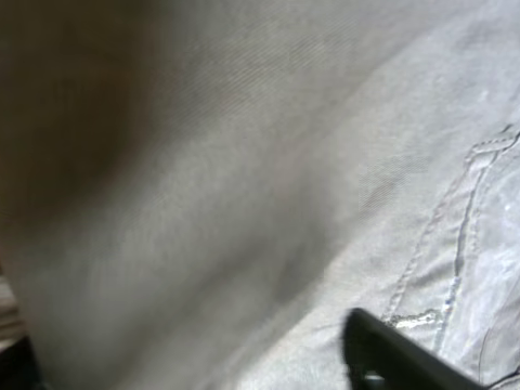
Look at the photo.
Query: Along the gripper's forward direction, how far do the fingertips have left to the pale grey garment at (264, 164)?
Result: 2.3 cm
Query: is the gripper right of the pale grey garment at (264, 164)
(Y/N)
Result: N
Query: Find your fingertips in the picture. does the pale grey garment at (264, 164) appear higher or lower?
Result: higher
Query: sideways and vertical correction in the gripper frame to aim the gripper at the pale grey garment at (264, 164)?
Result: 1.3 cm right, then 3.6 cm up
